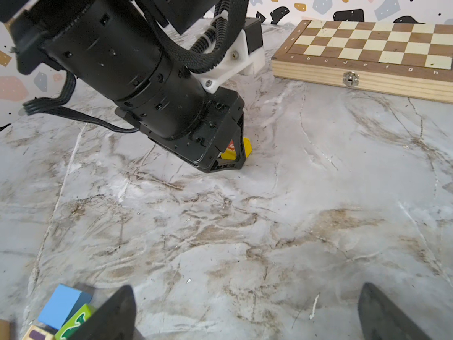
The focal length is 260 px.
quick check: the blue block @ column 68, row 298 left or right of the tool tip Confirmed: left.
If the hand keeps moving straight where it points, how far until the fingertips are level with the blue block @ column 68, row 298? About 0.087 m.
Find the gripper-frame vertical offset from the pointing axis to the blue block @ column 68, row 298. Go 0.126 m down.
